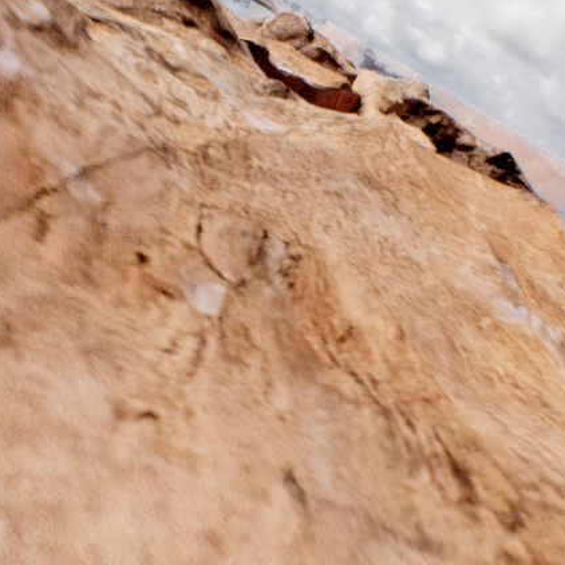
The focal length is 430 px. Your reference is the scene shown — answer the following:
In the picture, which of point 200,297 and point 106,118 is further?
point 106,118

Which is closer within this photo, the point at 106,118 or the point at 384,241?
the point at 106,118

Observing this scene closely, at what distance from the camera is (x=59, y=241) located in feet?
12.3

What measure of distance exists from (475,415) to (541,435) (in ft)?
3.00

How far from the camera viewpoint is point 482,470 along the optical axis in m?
5.13

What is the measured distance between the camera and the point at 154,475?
2.55 metres

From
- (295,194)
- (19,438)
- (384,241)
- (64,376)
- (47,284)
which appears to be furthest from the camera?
(384,241)

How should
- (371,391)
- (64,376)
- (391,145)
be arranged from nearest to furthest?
(64,376)
(371,391)
(391,145)

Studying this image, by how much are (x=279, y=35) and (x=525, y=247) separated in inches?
2038

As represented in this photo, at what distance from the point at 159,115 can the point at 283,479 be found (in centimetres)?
594

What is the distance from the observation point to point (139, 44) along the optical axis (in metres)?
8.67

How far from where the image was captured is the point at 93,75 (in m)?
5.87

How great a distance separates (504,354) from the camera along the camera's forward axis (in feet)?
25.4

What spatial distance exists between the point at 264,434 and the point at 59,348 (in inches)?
75.9

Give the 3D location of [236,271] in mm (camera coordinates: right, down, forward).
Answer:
(-652, -169, 5763)

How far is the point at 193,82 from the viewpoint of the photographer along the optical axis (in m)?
9.28

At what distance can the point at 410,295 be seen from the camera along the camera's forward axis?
760 cm

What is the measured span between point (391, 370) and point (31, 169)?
4.90m

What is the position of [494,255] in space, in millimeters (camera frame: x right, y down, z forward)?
(4398, -618, 9688)

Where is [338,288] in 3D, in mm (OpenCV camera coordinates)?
(811, 72, 6769)

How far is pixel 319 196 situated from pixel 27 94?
5339 mm

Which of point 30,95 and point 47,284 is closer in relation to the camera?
point 47,284

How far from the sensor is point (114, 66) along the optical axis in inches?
269
